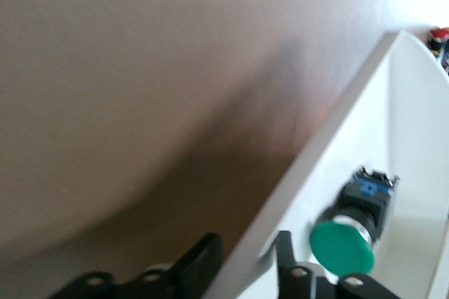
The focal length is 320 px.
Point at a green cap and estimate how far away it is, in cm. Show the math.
Pixel: (339, 246)
Endpoints: (311, 248), (371, 248)
Apparent size = 371 − 311 = 60 px
True size ≈ 3.3 cm
Distance from the camera = focal length × true size ÷ apparent size = 320 × 3.3 ÷ 60 = 17.6 cm
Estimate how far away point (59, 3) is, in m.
0.116
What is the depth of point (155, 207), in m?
0.182
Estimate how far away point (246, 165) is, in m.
0.245
